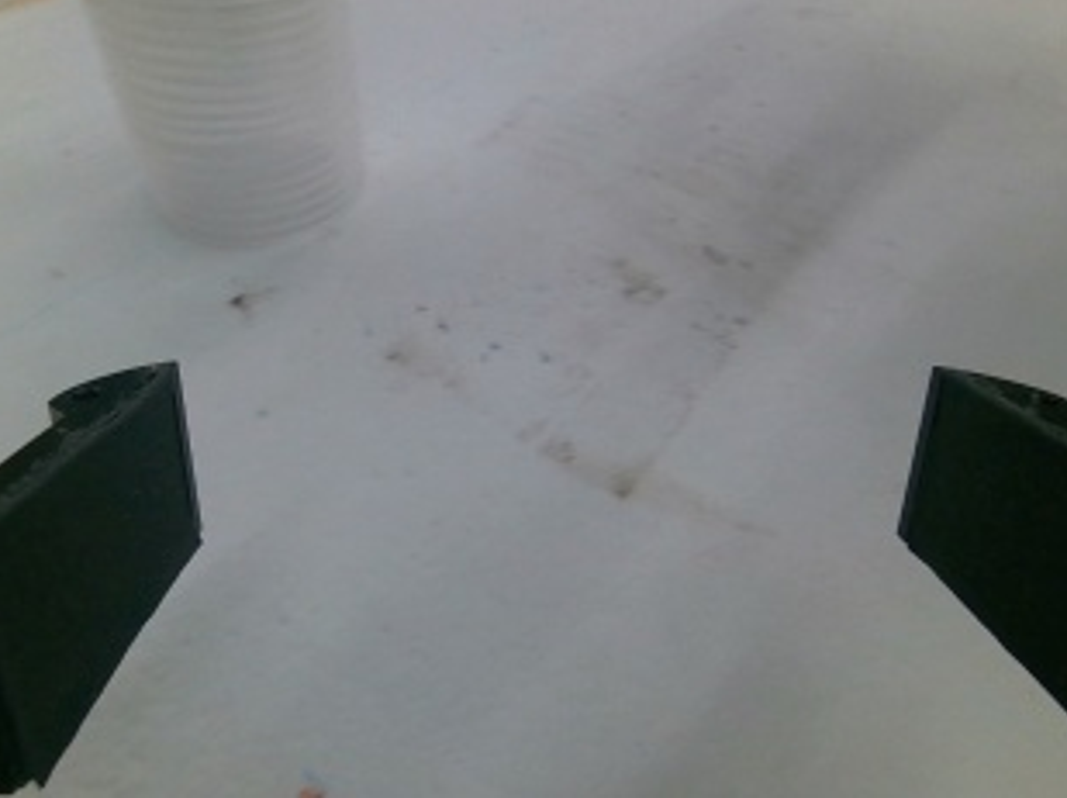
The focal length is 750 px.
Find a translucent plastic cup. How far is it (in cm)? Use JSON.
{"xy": [222, 39], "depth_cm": 18.8}
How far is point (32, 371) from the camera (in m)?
0.193
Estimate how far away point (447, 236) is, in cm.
24.0
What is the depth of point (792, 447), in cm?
18.6
